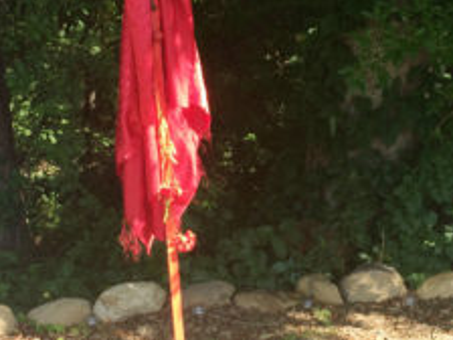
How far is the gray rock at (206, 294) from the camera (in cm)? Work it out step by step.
Endpoints: (183, 299), (235, 289)
Real span ≈ 33.1 cm
Span in pixels = √((235 - 183)² + (299 - 289)²) = 53 px
Focal length ≈ 940 px
Distance from the camera = focal length × real span / span in pixels = 940 × 33.1 / 53 = 587.1 cm
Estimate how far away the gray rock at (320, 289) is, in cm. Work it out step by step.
Endpoints: (295, 288), (341, 293)
Real span ≈ 28.8 cm
Span in pixels = √((341 - 295)² + (293 - 288)²) = 46 px
Distance from the camera = focal length × real span / span in pixels = 940 × 28.8 / 46 = 588.5 cm
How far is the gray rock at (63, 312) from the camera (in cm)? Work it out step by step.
Endpoints: (28, 313), (92, 312)
Real span ≈ 38.6 cm
Span in pixels = √((92 - 28)² + (313 - 312)²) = 64 px
Distance from the camera = focal length × real span / span in pixels = 940 × 38.6 / 64 = 566.9 cm
